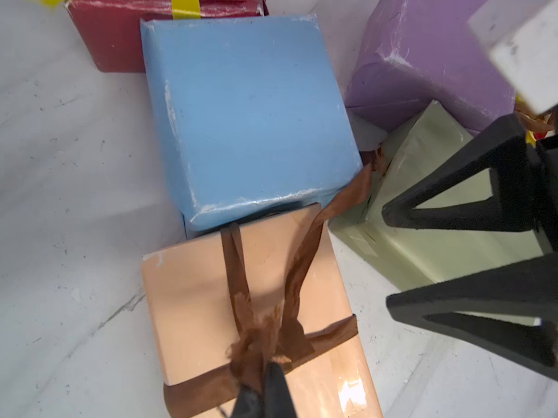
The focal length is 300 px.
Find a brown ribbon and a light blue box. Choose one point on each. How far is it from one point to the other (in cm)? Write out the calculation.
Brown ribbon: pixel (279, 331), depth: about 19.4 cm
Light blue box: pixel (252, 123), depth: about 20.3 cm
Gap in the image plane: about 12.9 cm
Depth gap = 20.3 - 19.4 = 0.9 cm
Distance = sqrt(gap in the image plane^2 + depth gap^2) = sqrt(12.9^2 + 0.9^2) = 12.9 cm
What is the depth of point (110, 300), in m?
0.23
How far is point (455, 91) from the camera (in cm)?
25.5
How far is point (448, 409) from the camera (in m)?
0.29
